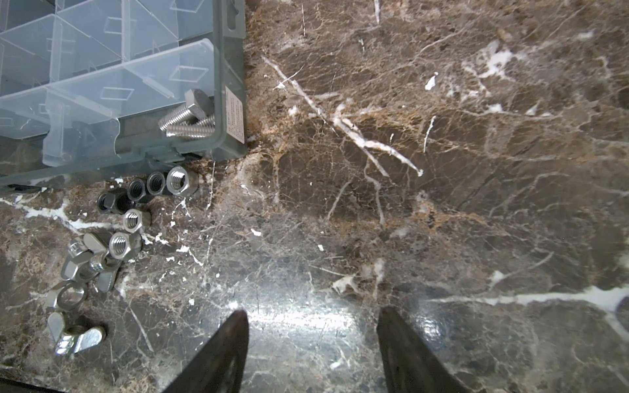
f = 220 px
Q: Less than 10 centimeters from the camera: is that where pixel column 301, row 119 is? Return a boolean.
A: false
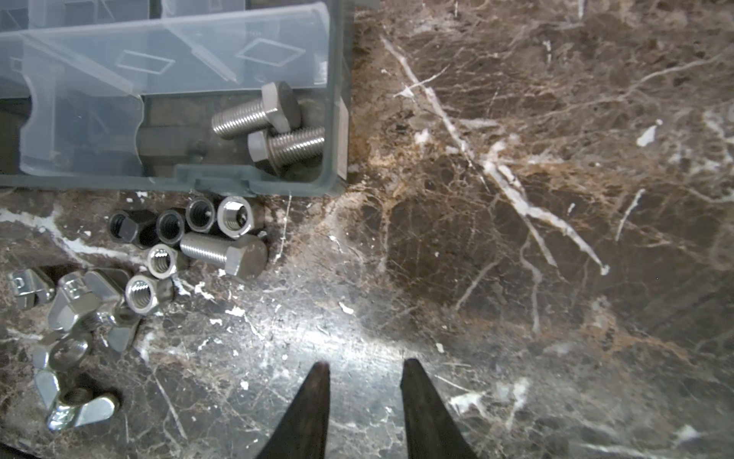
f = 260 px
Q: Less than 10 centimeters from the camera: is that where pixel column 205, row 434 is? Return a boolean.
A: false
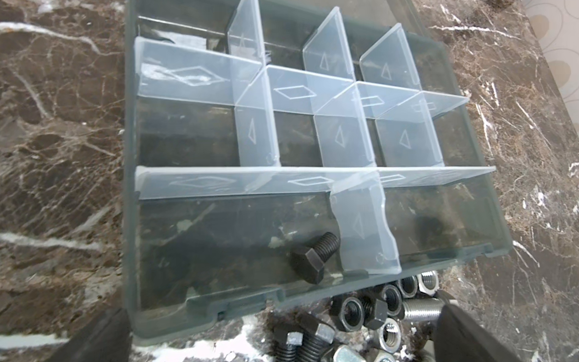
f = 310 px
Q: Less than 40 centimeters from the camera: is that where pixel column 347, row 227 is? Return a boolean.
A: true
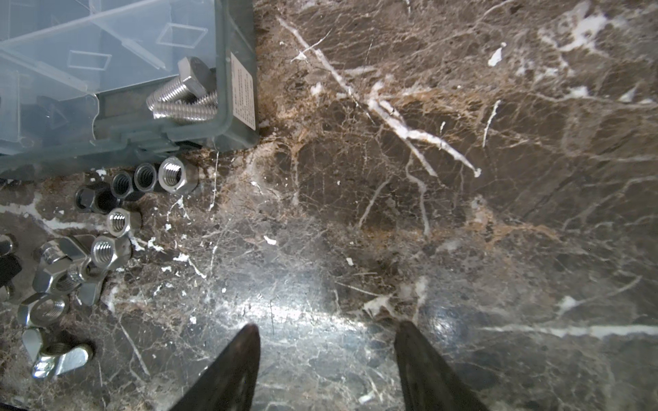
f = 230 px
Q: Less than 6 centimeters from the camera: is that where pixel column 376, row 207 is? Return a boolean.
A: false
